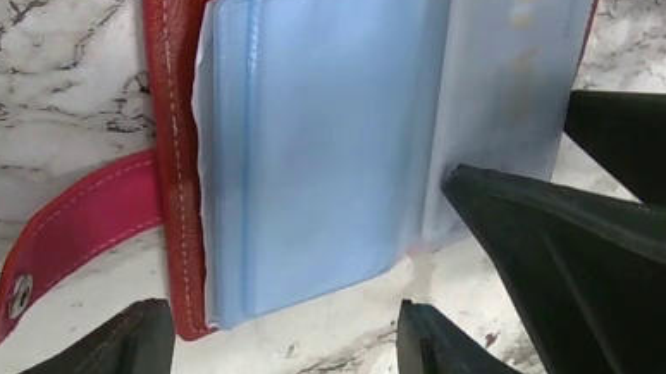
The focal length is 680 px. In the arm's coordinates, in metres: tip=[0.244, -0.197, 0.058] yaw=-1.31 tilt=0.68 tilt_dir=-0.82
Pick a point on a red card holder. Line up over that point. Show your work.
Red card holder: pixel (111, 205)
Spot straight below the gripper: (202, 240)
Error right in the image ≈ -0.020 m
Error up in the image ≈ 0.015 m
Image right, in the arm's axes = (cos(yaw), sin(yaw)) = (cos(-1.31), sin(-1.31)) = (0.258, -0.966)
Image up, in the arm's axes = (-sin(yaw), cos(yaw)) = (0.966, 0.258)
Move = error right × image right + error up × image up = -0.020 × (0.258, -0.966) + 0.015 × (0.966, 0.258) = (0.009, 0.023) m
New position = tip + move = (0.244, -0.197) + (0.009, 0.023) = (0.253, -0.174) m
Distance to move = √(0.009² + 0.023²) = 0.025 m
Lined up to begin with (within 0.02 m)? 0.025 ≥ 0.02, so no
